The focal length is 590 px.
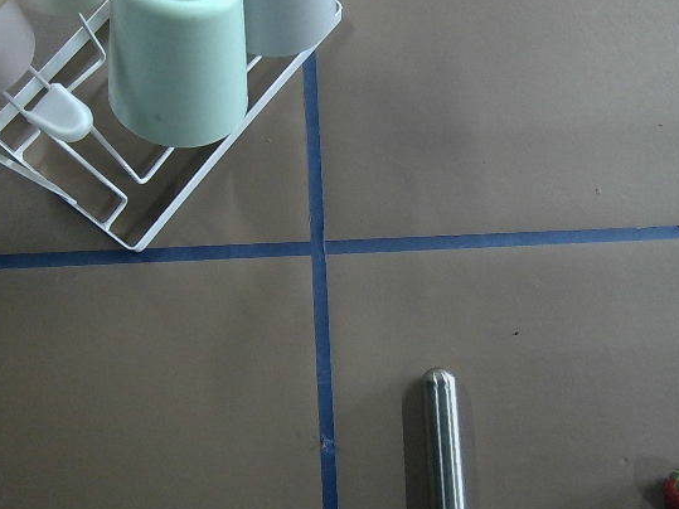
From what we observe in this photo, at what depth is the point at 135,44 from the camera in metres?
0.278

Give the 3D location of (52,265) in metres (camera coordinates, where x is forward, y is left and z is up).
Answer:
(0.401, 0.195, -0.007)

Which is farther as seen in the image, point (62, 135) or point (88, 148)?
point (88, 148)

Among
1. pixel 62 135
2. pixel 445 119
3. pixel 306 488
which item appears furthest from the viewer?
pixel 445 119

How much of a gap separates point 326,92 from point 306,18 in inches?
4.15

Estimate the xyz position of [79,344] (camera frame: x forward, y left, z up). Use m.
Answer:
(0.395, 0.174, -0.060)

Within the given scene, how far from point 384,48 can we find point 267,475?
31.2 centimetres

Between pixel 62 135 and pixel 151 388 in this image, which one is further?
pixel 151 388

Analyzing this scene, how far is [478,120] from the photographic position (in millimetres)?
428

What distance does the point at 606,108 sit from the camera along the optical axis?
0.434 meters

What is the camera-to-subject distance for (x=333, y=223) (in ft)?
1.356

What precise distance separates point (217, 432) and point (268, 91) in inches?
9.42

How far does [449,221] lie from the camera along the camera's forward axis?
0.417m

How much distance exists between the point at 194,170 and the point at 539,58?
26.6 cm

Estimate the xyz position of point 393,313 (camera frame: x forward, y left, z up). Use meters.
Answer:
(0.407, -0.038, -0.041)

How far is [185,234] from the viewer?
0.408m

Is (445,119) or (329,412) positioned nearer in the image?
(329,412)

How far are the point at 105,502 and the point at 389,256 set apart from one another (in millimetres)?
250

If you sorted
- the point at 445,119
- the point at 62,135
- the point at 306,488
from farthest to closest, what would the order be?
the point at 445,119 > the point at 306,488 > the point at 62,135

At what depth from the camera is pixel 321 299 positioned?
406 mm

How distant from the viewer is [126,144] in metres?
0.413

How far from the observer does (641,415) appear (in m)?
0.405

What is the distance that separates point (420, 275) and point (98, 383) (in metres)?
0.229
